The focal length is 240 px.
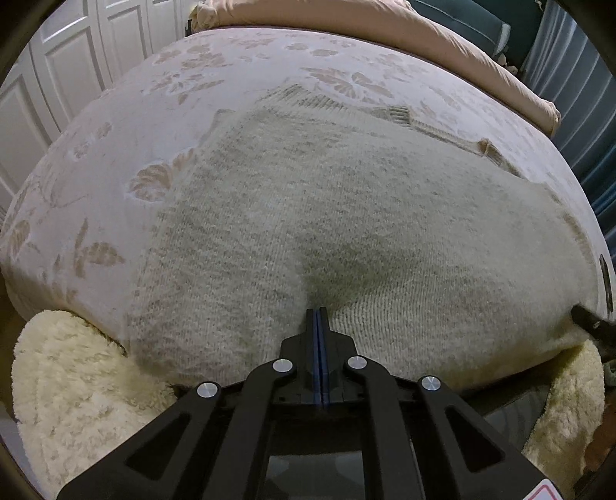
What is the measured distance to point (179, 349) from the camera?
104mm

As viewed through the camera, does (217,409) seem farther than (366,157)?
No

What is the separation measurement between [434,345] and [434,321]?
1.5 cm

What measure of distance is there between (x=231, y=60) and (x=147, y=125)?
0.755 feet

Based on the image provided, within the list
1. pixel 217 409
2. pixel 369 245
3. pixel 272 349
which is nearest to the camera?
pixel 217 409

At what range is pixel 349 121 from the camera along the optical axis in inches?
7.88

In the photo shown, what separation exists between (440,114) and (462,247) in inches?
11.53

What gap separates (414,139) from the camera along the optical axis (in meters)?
0.207

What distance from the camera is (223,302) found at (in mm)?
119

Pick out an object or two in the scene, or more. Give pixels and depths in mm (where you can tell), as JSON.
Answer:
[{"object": "bed", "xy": [96, 173]}, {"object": "sweater", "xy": [346, 230], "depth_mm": 143}]

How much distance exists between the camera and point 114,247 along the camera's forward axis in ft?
0.425

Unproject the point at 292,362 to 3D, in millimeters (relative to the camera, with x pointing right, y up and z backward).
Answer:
(-6, -38, -81)

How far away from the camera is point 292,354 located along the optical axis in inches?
3.59

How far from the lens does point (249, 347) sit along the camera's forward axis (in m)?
0.111

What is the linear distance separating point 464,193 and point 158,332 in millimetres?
254

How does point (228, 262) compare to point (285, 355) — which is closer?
point (285, 355)

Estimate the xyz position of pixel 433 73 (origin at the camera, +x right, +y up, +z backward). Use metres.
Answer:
(0.359, 0.529, -0.455)

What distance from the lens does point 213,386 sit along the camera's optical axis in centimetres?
6.8
